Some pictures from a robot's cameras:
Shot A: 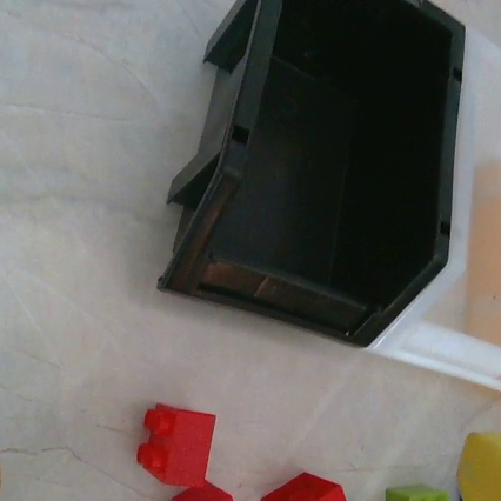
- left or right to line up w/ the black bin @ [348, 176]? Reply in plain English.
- The black bin @ [348, 176] is positioned to the gripper's right.
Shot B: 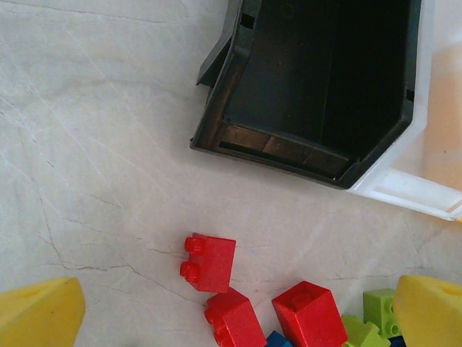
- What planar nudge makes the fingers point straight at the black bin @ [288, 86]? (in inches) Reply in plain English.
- To line the gripper up with the black bin @ [288, 86], it should move 1.6 inches right and 1.0 inches up.
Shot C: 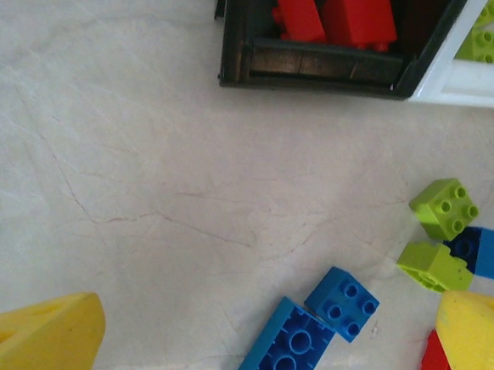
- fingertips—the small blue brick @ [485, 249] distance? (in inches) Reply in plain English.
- The straight-line distance between the gripper tips and the small blue brick @ [485, 249] is 7.4 inches.
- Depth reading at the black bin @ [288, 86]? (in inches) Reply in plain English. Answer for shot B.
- The black bin @ [288, 86] lies at roughly 9.8 inches from the camera.
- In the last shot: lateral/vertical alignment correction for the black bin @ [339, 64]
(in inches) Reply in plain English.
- To center the black bin @ [339, 64] on the tool axis, the gripper moves 1.6 inches right and 2.0 inches up.
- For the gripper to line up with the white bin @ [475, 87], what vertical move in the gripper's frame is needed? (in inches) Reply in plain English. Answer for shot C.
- To line the gripper up with the white bin @ [475, 87] in its own frame, it must move 1.4 inches up.
